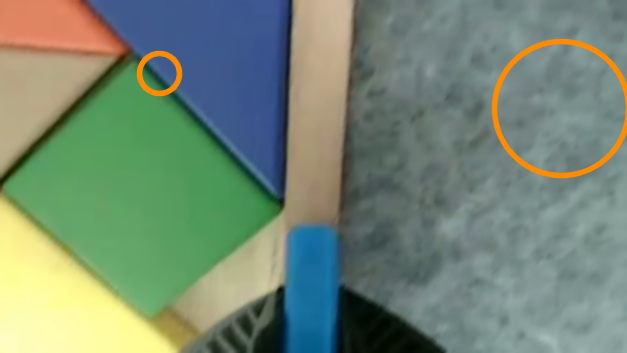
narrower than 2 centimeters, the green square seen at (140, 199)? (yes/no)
No

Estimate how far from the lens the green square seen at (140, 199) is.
11.3 centimeters

